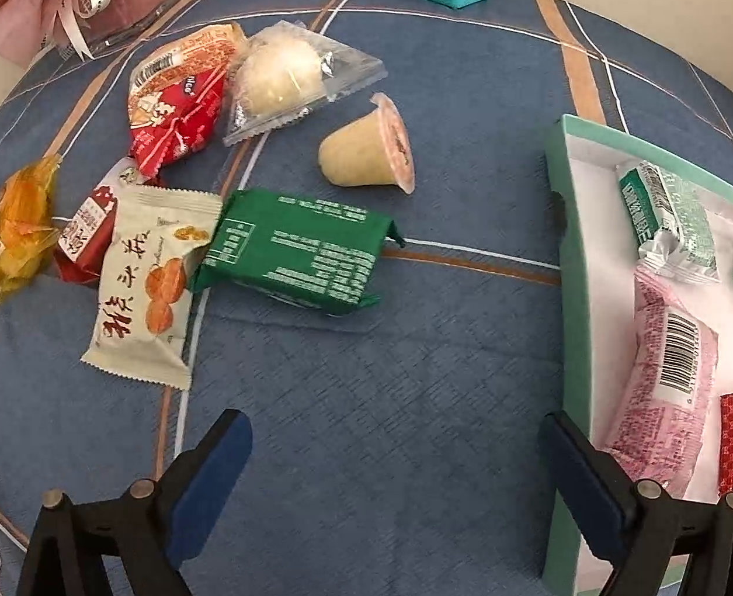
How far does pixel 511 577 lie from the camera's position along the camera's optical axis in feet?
0.344

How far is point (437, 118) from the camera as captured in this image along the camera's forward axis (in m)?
0.183

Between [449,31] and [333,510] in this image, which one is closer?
[333,510]

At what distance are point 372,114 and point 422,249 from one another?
0.063 metres

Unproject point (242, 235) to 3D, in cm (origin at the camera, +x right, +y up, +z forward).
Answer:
(-4.9, 2.5, 13.4)

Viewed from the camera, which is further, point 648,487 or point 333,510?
point 333,510

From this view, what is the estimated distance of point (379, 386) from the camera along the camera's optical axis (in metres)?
0.136

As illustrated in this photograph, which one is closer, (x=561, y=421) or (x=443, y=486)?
(x=561, y=421)

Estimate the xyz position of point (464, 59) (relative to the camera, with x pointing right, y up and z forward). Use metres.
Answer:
(0.064, 0.168, 0.204)

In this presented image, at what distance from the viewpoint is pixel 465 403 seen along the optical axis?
13.2cm

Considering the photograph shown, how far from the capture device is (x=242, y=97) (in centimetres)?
15.4

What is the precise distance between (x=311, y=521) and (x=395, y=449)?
4.4cm

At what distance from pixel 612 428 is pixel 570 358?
3.5 cm

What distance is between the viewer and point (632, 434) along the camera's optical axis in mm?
98

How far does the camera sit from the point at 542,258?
153 mm

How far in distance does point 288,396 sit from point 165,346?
2.15 inches

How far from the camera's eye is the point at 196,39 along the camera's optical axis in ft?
0.582

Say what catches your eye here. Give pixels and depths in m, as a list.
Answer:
- red bag [179,99]: 0.148 m
- dark green packet [294,254]: 0.129 m
- cream packet [149,286]: 0.128 m
- cup dessert [368,151]: 0.140 m
- wrapped bun [283,75]: 0.152 m
- tray [569,286]: 0.135 m
